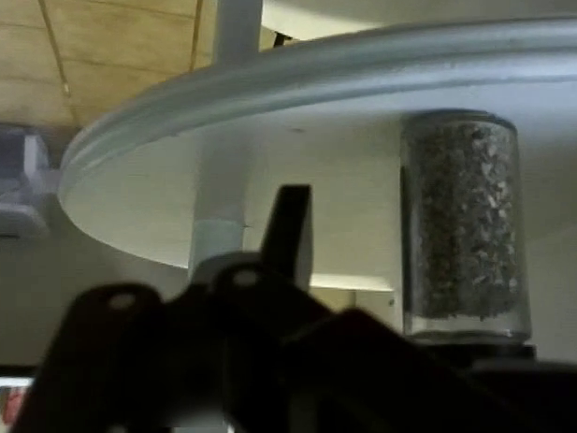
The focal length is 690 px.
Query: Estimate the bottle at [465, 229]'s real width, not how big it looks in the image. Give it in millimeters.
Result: 41
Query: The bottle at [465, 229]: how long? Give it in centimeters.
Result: 8
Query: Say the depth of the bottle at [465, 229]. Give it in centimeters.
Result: 23
